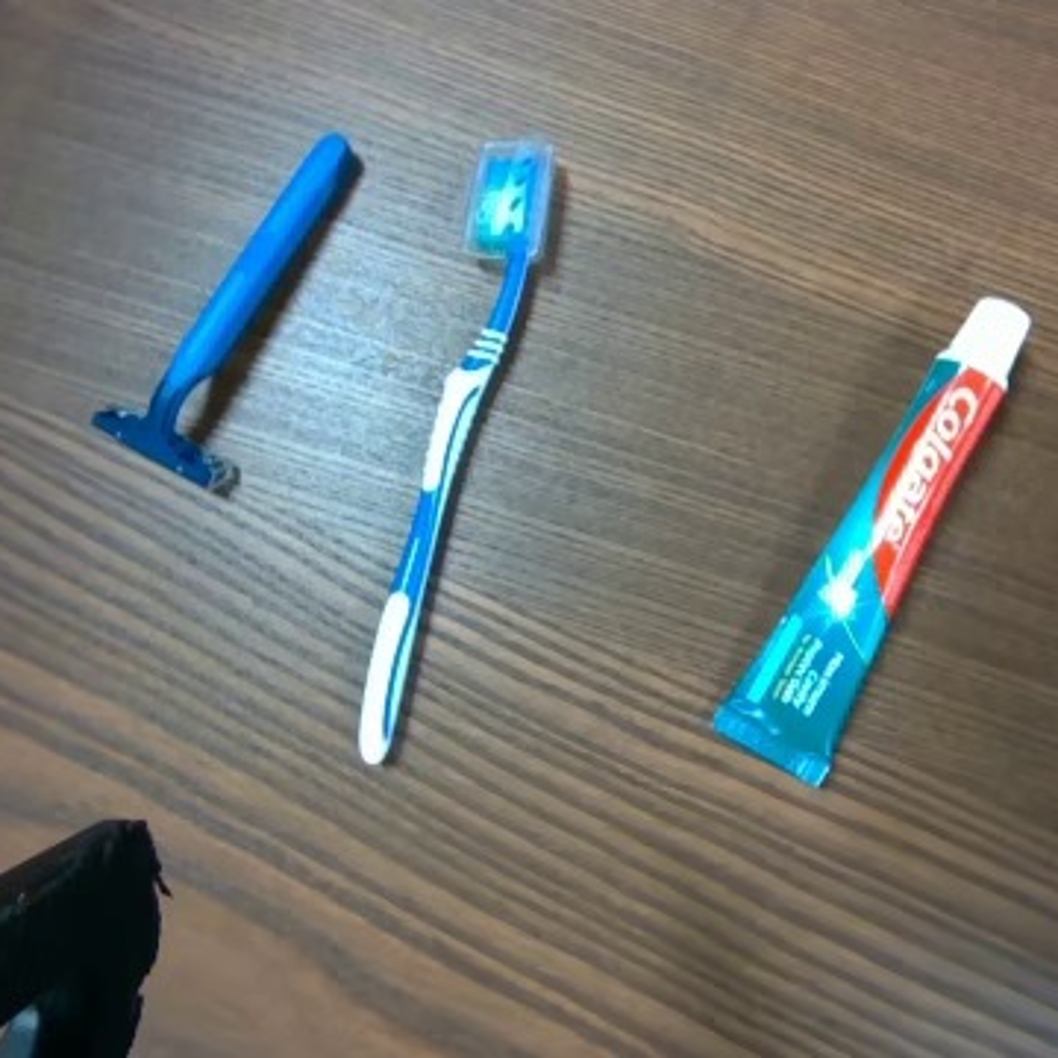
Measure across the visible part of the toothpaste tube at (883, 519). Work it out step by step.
True size ≈ 14.3 cm
Endpoints: (765, 757), (994, 300)
Size in pixels = √((994 − 765)² + (757 − 300)²) = 511 px
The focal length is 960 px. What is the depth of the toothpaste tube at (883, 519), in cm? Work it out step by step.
Distance = focal length × true size / size in pixels = 960 × 14.3 / 511 = 26.9 cm
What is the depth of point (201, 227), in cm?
29.7
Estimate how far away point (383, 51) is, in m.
0.301
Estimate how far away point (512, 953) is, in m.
0.271
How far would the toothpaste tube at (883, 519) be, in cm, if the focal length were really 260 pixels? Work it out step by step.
Distance = focal length × true size / size in pixels = 260 × 14.3 / 511 = 7.3 cm
